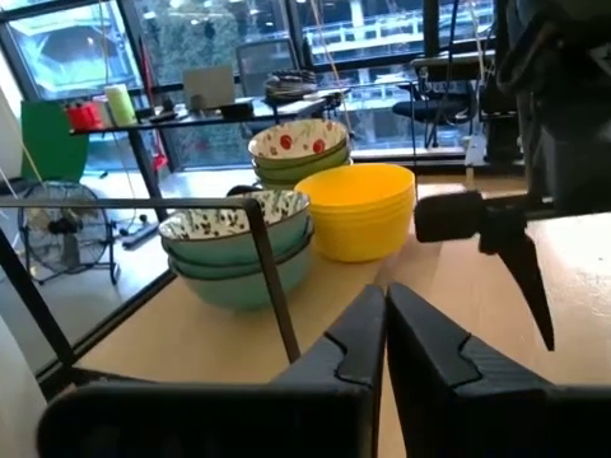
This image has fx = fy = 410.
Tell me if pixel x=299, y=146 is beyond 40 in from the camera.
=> Nope
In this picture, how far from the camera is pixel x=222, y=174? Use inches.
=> Maybe 147.4 in.
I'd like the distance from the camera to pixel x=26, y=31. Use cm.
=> 386.5 cm.
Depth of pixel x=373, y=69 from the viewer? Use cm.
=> It's about 313.2 cm away.
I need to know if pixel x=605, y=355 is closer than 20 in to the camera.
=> Yep
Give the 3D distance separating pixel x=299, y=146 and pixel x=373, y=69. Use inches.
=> Somewhere around 113.2 in.
